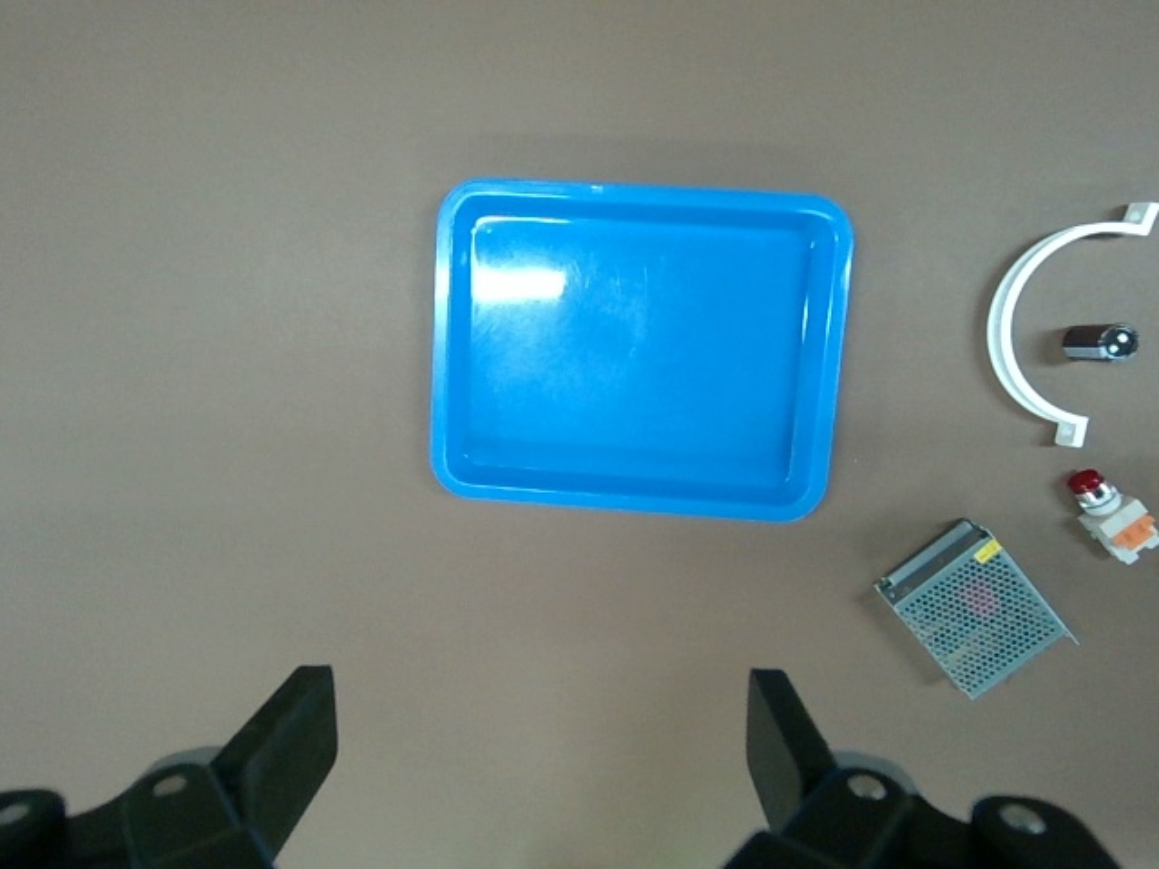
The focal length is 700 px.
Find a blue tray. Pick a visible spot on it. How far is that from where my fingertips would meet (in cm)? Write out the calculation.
Where the fingertips would meet: at (541, 707), depth ≈ 16.4 cm
Blue tray: at (638, 339), depth ≈ 60.3 cm
Forward = object depth − fingertip depth = 60.3 − 16.4 = 43.9 cm
Right of the fingertips ≈ 5.6 cm
Down from the fingertips ≈ -15.1 cm
Total distance = √(forward² + right² + down²) = √(43.9² + 5.6² + (-15.1)²) = 46.8 cm
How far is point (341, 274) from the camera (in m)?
0.611
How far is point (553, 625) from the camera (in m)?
0.645
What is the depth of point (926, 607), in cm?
58.0
